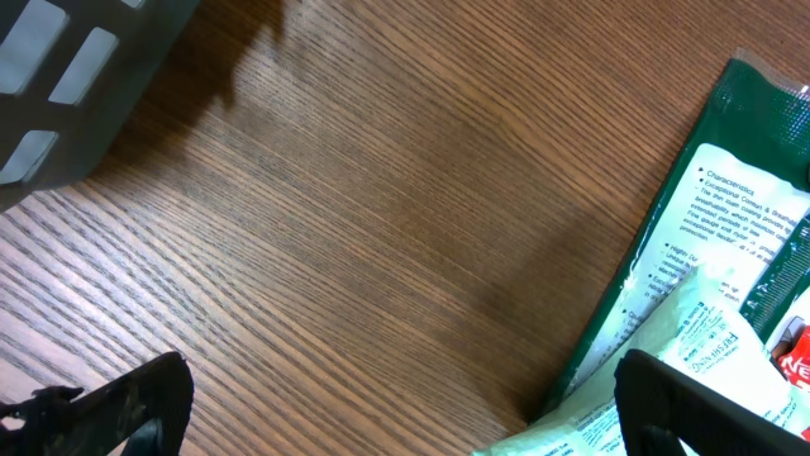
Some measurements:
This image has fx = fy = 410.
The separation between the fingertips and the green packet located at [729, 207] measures 16.5 cm.
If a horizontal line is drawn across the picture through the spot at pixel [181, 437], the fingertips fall above it.
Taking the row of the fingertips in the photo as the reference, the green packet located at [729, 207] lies above it.
